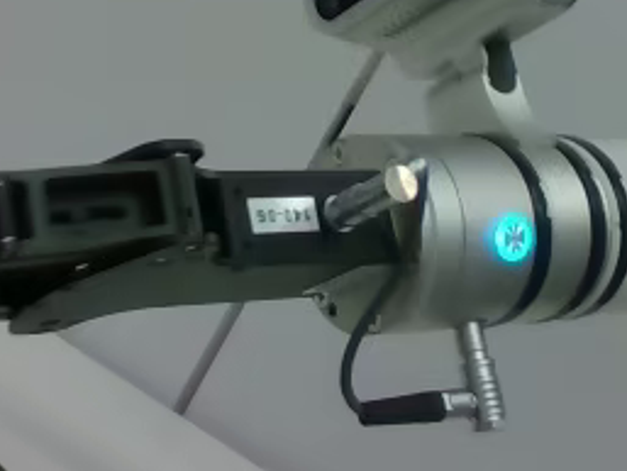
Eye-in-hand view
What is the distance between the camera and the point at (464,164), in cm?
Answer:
Roughly 46.2 cm from the viewpoint.
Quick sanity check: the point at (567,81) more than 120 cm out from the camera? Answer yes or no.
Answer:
No
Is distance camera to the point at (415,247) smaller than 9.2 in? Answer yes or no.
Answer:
No
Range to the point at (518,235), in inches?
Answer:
Its depth is about 18.1 in.
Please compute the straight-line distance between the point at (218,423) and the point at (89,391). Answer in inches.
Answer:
That's roughly 3.7 in.
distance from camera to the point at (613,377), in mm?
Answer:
The point at (613,377) sits about 832 mm away.
